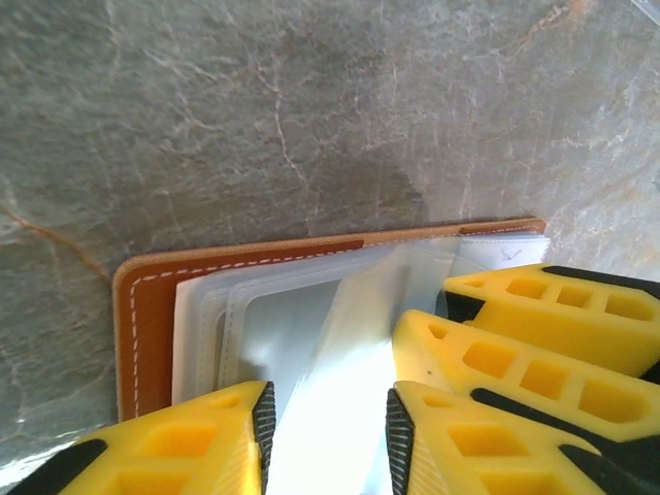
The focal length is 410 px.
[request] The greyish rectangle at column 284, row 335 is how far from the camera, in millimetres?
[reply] 101 millimetres from the camera.
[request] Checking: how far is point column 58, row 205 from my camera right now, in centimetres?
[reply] 6.4 centimetres.
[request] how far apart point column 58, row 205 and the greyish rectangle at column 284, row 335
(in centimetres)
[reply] Straight line: 5.6 centimetres.
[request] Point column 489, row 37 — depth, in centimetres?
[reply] I'd estimate 10.4 centimetres.
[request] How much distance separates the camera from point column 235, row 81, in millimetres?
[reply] The camera is 72 millimetres from point column 235, row 81.
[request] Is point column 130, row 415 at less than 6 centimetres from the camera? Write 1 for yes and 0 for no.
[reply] 0
